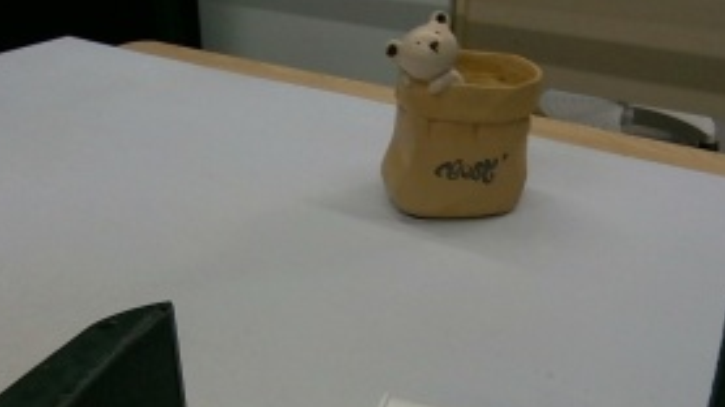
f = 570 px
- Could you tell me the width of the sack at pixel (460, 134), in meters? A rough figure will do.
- The sack at pixel (460, 134): about 0.07 meters.
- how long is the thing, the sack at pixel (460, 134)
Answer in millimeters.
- Somewhere around 100 millimeters.
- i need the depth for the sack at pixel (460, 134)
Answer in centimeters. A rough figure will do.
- Looks like 29 centimeters.
